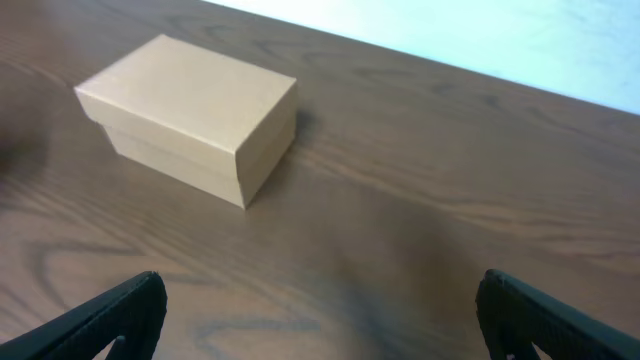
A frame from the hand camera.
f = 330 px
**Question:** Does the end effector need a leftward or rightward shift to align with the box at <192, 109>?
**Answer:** left

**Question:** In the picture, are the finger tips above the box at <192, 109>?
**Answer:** no

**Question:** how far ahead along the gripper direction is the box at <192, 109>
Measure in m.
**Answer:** 0.26 metres

